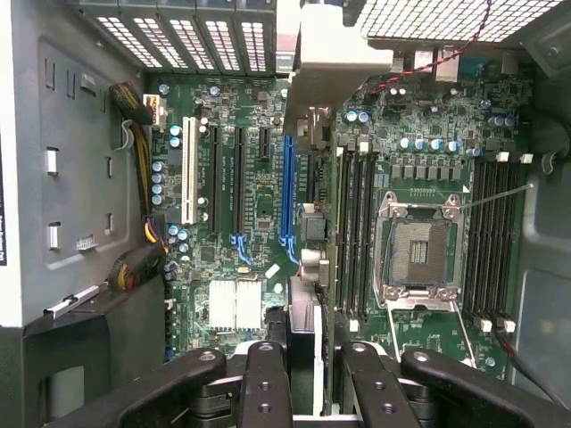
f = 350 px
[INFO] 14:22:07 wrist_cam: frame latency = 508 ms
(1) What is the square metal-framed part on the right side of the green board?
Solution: It is a CPU socket with a metal retention frame.
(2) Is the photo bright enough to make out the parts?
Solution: Yes, it's well lit.
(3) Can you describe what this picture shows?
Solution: A gripper reaches into an open desktop computer case, with a green motherboard, expansion slots, memory slots and a CPU socket in view.
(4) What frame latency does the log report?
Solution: 508 ms
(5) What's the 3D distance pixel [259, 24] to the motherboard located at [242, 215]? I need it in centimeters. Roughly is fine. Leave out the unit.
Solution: 15
